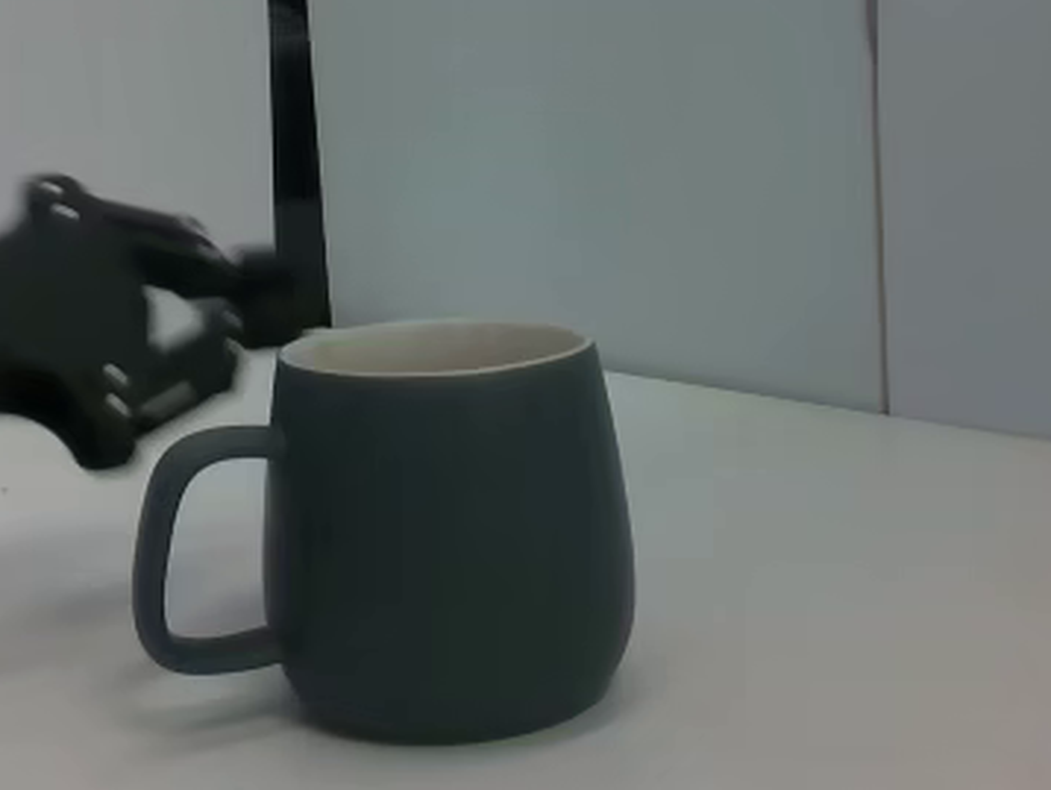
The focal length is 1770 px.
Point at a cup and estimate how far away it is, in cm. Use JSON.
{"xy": [447, 547], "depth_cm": 40.6}
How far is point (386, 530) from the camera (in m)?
0.41
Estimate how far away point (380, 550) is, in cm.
40.8
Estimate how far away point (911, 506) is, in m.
0.59
